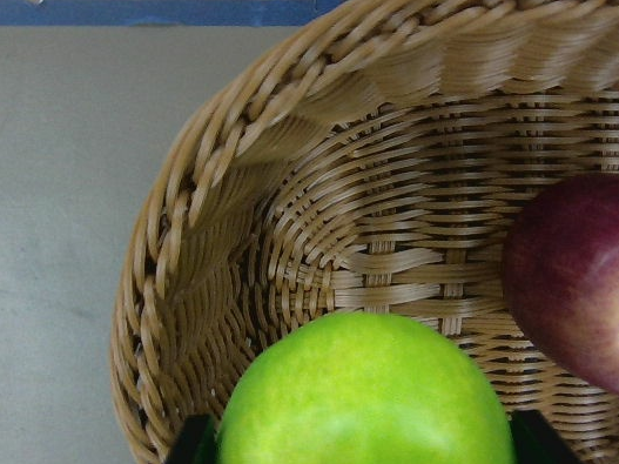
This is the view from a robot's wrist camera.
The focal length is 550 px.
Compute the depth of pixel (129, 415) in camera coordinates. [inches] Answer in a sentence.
Seen from the camera, pixel (129, 415) lies at a depth of 7.0 in.

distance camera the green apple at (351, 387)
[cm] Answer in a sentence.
The green apple at (351, 387) sits 12.9 cm from the camera.

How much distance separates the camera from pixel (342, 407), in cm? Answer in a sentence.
Measured from the camera, pixel (342, 407) is 12.7 cm away.

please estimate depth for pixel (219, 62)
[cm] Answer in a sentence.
Pixel (219, 62) sits 21.4 cm from the camera.

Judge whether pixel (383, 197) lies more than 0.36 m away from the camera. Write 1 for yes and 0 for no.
0

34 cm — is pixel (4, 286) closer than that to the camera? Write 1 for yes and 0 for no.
1

